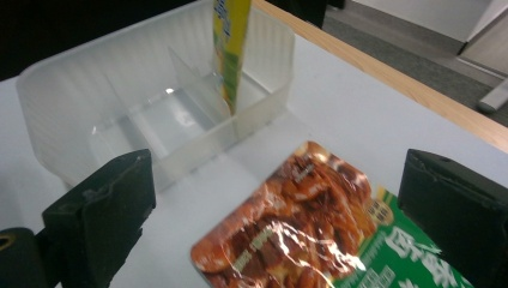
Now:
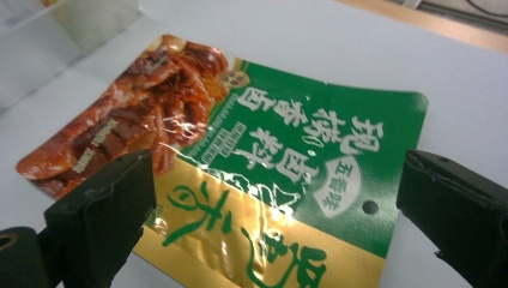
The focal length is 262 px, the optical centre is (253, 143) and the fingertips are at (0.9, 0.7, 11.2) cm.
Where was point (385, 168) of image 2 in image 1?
out of view
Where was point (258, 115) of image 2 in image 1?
[406, 264]
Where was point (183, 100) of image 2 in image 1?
[333, 225]
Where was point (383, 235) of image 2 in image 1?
out of view
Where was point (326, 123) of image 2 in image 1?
out of view
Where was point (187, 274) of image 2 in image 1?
out of view
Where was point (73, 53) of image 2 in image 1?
[231, 141]
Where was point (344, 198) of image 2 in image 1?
out of view
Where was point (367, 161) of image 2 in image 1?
out of view
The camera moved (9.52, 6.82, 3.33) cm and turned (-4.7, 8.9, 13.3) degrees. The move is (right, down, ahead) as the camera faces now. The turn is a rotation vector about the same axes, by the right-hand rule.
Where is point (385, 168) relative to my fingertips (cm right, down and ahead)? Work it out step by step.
In image 1: out of view, so can't triangulate
Depth: about 15.1 cm
Right of the camera = (x - centre x) * depth / focal length = (385 - 253) * 15.1 / 262 = 7.6 cm
Down from the camera = (y - centre y) * depth / focal length = (168 - 143) * 15.1 / 262 = 1.4 cm
From the fingertips = (right, down, depth) - fingertips = (7.6, 1.4, 15.1) - (0.9, 0.7, 11.2) = (6.7, 0.7, 3.9) cm
Would closing now pinch that exact spot? no
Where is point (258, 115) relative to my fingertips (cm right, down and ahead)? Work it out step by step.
In image 1: (406, 264)
Lens distortion: small
Without the rotation = (406, 264) rotated by (4.7, -8.9, -13.3) degrees = (371, 201)
Shift in x = 371 - 258 = 113 px
Pixels from centre = 371 - 253 = 118 px
Depth = (focal length * move right - pixels from centre * move ahead) / shift = (262 * 9.52 - 118 * 3.33) / 113 = (2494.24 - 392.94) / 113 = 2101.3 / 113 = 18.6 cm
Right of the camera = (x - centre x) * depth / focal length = (258 - 253) * 18.6 / 262 = 0.4 cm
Down from the camera = (y - centre y) * depth / focal length = (115 - 143) * 18.6 / 262 = -2.0 cm
From the fingertips = (right, down, depth) - fingertips = (0.4, -2.0, 18.6) - (0.9, 0.7, 11.2) = (-0.5, -2.7, 7.4) cm
Would closing now pinch that exact spot? no
